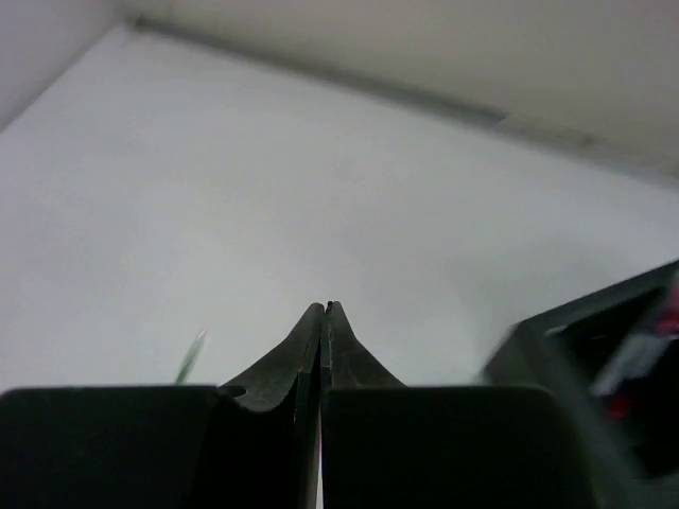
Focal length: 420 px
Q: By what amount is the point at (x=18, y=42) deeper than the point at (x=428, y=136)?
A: 0.104 m
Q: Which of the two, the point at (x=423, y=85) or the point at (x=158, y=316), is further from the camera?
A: the point at (x=423, y=85)
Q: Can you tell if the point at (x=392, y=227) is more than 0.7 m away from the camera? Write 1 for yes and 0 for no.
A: 0
